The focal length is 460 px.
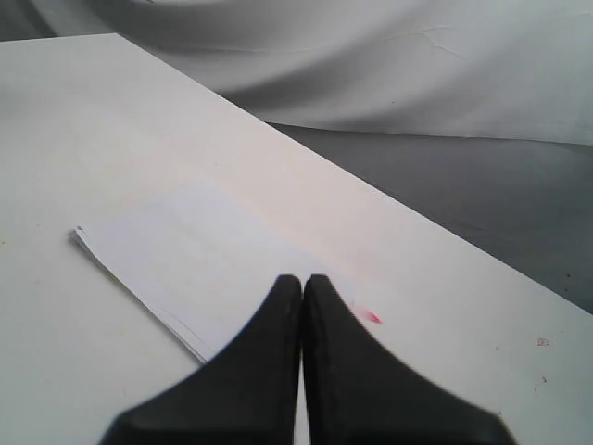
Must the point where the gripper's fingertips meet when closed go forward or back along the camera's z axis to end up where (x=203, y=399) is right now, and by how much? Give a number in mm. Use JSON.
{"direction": "back", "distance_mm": 59}

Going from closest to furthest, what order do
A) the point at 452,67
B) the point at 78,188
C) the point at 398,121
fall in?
the point at 78,188 → the point at 452,67 → the point at 398,121

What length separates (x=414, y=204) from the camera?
3.778 ft

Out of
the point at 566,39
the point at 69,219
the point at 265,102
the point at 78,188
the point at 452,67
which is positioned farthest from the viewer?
the point at 265,102

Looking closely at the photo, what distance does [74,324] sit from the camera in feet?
1.568

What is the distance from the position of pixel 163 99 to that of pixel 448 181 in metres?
0.662

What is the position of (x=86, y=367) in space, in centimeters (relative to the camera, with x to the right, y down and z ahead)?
(-20.1, 15.8, 44.4)

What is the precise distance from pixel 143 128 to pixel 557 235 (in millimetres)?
873

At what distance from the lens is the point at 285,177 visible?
0.811 m

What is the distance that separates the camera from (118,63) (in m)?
1.015

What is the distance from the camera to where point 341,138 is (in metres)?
1.189

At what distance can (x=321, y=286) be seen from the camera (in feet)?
0.357

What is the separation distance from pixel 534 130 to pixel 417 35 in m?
0.307

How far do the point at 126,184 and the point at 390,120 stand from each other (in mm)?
648

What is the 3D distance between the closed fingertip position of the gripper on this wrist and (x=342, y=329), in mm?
35

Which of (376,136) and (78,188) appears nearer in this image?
(78,188)

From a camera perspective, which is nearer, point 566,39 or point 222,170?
point 222,170

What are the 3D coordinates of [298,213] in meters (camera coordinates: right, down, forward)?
(0.005, 0.016, 0.734)

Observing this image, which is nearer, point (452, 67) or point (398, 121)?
point (452, 67)

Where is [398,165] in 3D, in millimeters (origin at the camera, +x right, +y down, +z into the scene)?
(255, -94, 1130)

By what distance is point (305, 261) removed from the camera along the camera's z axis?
64.1 centimetres

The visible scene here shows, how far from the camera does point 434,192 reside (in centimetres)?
110.7

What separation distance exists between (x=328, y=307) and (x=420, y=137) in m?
1.025

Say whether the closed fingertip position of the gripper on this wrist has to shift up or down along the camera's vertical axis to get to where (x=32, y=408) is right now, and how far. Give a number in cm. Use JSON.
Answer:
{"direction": "down", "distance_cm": 14.5}

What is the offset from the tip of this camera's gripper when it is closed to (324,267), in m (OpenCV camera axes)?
(0.039, 0.057, 0.525)

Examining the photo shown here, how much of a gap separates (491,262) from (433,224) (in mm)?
112

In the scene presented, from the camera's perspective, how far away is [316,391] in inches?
3.12
